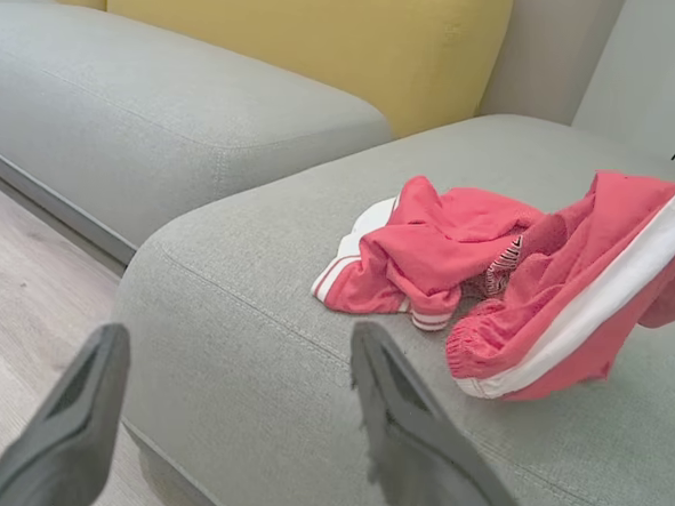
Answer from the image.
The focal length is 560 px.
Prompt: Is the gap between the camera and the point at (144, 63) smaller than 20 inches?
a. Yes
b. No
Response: b. No

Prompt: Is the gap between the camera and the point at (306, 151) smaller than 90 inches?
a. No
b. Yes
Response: b. Yes

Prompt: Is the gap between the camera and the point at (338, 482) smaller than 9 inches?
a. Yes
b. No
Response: b. No

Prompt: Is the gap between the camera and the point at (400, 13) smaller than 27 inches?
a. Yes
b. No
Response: b. No

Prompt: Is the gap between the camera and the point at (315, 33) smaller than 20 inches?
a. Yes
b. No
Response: b. No

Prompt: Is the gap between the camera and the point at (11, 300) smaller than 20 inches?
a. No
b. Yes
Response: a. No

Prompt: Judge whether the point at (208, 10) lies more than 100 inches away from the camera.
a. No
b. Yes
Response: a. No

